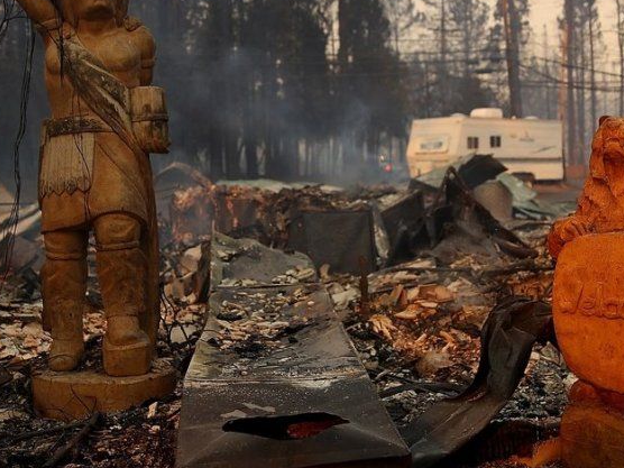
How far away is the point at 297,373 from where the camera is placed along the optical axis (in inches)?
163

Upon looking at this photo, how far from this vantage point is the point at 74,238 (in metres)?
4.52

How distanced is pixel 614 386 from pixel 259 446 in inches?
58.9

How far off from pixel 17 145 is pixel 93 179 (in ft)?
2.55

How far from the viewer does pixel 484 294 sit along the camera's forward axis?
7294 millimetres

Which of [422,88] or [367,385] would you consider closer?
[367,385]

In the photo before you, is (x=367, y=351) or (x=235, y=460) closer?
(x=235, y=460)

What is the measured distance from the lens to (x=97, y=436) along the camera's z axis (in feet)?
13.4

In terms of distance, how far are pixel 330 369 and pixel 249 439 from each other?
1311 mm

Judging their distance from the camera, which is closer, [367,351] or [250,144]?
[367,351]

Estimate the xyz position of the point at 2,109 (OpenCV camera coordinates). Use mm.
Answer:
(-10134, -4158, 23282)

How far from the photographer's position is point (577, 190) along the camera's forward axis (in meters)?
21.6

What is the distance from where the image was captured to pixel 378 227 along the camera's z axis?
399 inches

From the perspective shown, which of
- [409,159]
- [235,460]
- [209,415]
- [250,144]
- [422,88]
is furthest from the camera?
[422,88]

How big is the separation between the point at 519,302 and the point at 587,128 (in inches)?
2016

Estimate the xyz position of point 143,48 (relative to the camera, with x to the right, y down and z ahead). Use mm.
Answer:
(-1119, -1243, 4606)

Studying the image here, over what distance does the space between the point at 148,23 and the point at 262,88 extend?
14.6 feet

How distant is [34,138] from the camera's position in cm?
2254

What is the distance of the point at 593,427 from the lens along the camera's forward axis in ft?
9.64

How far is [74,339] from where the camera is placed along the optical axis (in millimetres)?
4628

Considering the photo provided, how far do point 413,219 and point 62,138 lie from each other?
7.08 m

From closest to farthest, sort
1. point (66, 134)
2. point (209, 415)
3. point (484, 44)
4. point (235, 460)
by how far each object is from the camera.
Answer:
point (235, 460), point (209, 415), point (66, 134), point (484, 44)

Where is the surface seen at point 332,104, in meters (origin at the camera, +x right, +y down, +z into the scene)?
(0.82, -4.94, 25.79)
